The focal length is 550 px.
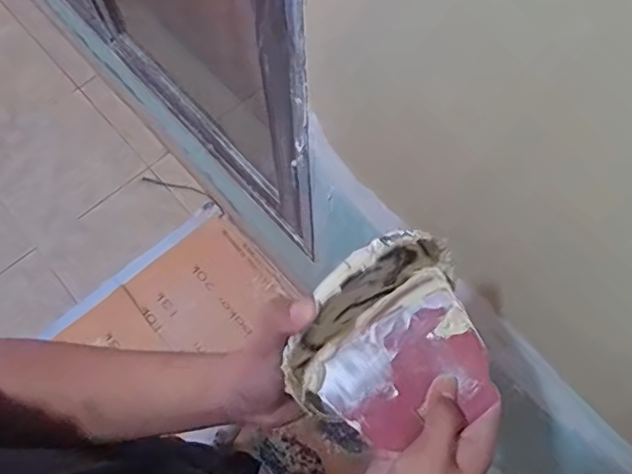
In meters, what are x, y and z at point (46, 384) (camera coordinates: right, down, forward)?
(-0.191, 0.104, 0.392)

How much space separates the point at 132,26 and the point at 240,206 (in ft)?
2.47

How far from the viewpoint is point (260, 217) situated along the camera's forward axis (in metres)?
1.53

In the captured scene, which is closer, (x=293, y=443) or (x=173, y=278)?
(x=293, y=443)

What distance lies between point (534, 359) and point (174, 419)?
1.341 ft

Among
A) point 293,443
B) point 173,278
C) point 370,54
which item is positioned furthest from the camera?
point 173,278

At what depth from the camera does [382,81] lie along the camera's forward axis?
0.57 metres

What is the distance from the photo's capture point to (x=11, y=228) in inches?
62.06

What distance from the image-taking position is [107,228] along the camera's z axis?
1.60 metres

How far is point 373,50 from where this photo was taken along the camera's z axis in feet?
1.77

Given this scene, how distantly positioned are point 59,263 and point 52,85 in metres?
0.56

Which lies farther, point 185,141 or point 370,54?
point 185,141

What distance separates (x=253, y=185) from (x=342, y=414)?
2.679ft

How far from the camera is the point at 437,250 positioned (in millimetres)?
405

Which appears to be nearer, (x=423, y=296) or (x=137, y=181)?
(x=423, y=296)

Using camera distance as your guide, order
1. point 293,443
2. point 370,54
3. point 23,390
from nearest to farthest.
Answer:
point 23,390 → point 370,54 → point 293,443

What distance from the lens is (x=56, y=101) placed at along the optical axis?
1670 mm

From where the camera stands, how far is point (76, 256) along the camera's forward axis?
1557mm

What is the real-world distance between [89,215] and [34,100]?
1.438 ft

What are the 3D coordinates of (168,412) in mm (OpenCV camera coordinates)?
(-105, 125, 393)

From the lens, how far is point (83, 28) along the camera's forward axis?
4.809 feet

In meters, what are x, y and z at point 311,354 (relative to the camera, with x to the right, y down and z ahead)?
(-0.003, 0.080, 0.378)

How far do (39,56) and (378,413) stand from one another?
5.796 ft
